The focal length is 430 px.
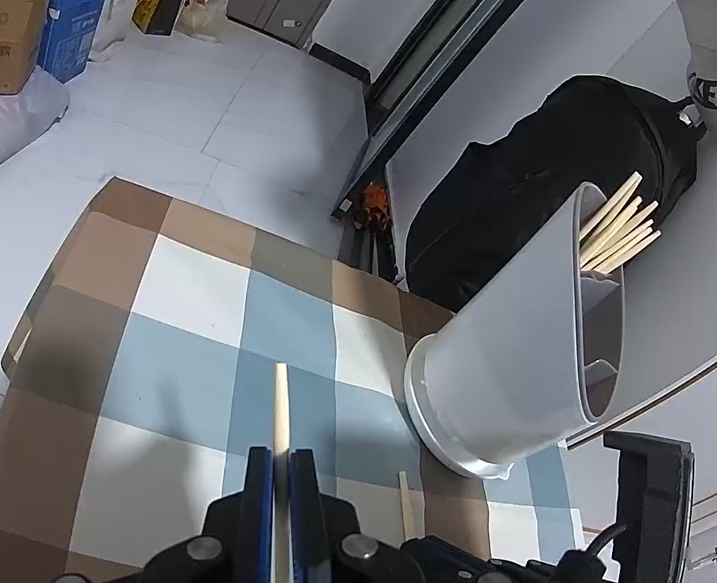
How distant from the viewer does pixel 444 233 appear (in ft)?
2.023

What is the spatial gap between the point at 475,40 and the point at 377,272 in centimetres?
60.3

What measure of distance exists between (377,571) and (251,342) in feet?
0.620

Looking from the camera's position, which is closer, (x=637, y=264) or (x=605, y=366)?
(x=605, y=366)

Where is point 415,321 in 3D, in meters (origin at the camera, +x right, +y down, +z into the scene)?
(0.046, 0.023, 0.353)

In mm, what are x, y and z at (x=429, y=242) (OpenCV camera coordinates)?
(108, -75, 644)

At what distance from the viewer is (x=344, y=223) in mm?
1178

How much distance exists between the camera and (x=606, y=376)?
255 mm

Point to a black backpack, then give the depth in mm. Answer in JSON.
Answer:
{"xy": [546, 194], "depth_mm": 468}

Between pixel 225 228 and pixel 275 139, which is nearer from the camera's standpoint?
pixel 225 228

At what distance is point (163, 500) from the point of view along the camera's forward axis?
158 millimetres

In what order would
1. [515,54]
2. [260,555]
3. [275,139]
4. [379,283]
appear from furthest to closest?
1. [275,139]
2. [515,54]
3. [379,283]
4. [260,555]

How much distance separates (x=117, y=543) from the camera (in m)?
0.134

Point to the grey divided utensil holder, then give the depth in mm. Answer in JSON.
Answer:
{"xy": [511, 385], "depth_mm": 223}

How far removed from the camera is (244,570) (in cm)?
6.4

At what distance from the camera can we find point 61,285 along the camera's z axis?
18.8 cm

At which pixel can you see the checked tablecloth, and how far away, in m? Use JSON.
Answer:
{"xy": [180, 385], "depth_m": 0.198}

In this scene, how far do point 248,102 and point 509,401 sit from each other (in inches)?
55.87

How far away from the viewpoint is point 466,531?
0.815 feet

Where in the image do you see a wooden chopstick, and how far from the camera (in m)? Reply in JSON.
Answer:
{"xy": [280, 406], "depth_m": 0.126}

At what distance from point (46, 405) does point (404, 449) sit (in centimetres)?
20.7
